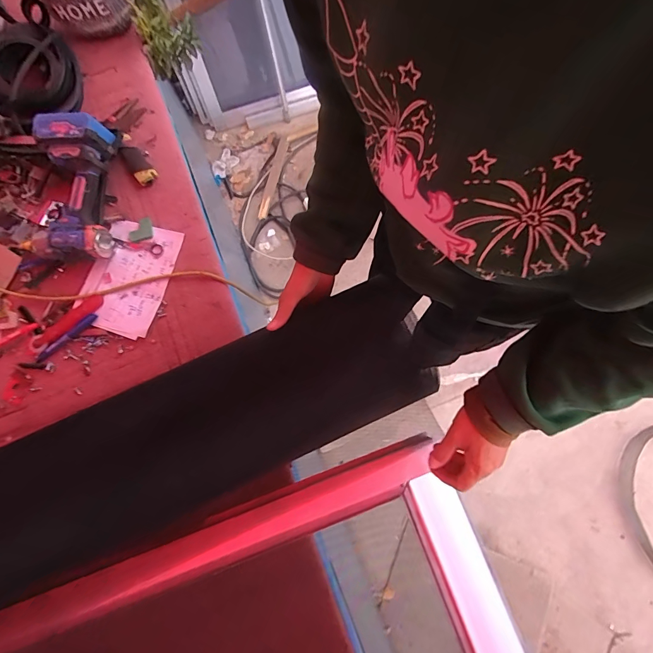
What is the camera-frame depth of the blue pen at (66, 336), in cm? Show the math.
Opposite edges: (35, 362), (96, 314)
True size across the view ≈ 14.0 cm
Size in the image = √((96 - 35)² + (362 - 314)²) = 78 px
Focal length ≈ 360 px
Depth = focal length × true size / size in the image = 360 × 14.0 / 78 = 64.6 cm
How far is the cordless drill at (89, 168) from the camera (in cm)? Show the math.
Opposite edges: (75, 112), (75, 253)
True size across the view ≈ 26.1 cm
Size in the image = 253 - 112 = 141 px
Depth = focal length × true size / size in the image = 360 × 26.1 / 141 = 66.6 cm
